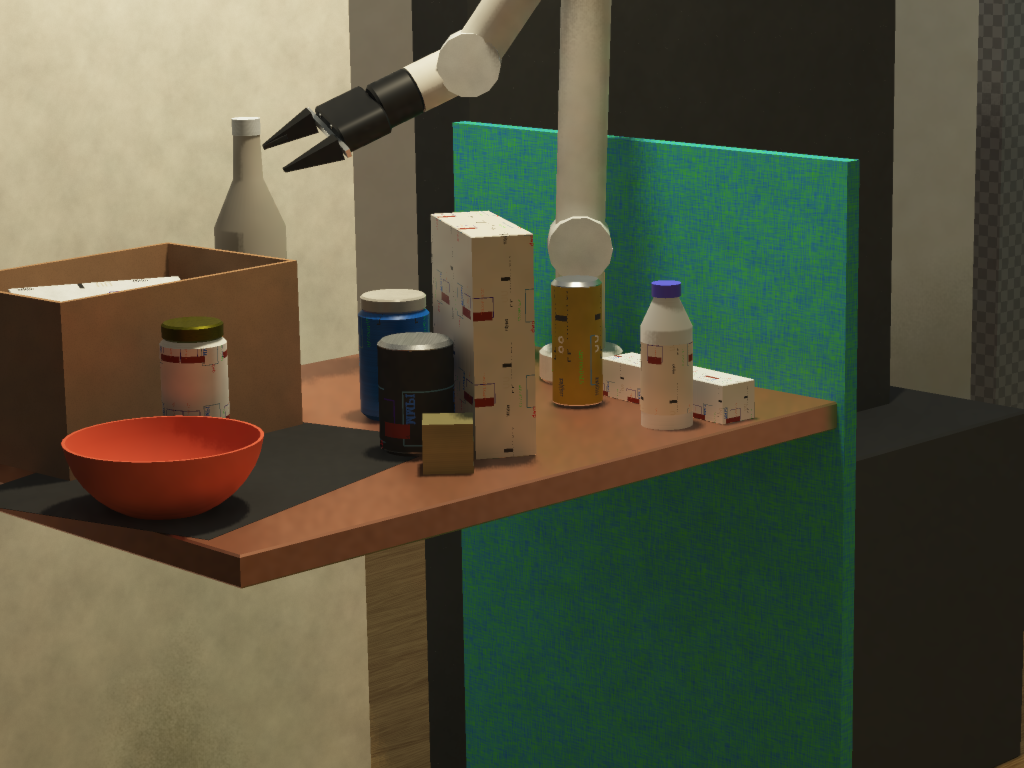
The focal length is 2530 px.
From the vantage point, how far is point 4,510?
2382mm

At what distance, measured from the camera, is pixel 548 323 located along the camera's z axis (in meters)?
2.96

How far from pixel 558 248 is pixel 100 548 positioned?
0.70m

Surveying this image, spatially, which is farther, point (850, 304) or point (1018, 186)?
point (1018, 186)

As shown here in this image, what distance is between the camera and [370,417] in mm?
2610

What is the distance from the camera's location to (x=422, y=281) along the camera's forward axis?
3409mm

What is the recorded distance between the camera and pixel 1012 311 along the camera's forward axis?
549.8 cm

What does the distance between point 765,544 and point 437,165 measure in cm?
83.6

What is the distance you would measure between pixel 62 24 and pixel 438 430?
798mm

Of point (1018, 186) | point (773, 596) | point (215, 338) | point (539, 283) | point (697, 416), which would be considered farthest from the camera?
point (1018, 186)

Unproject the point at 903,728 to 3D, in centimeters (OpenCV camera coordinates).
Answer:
(59.3, 52.2, 383.5)

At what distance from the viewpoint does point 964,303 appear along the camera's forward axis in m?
6.51

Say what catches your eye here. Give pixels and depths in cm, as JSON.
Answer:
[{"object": "box", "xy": [488, 326], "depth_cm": 241.2}, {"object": "can", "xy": [577, 341], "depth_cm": 262.8}]

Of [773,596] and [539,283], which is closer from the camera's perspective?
[773,596]

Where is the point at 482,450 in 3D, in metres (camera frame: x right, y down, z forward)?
(-0.028, 0.064, 2.435)

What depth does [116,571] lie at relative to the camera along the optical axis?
3.03 metres

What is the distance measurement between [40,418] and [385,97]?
22.89 inches

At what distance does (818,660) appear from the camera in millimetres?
2736
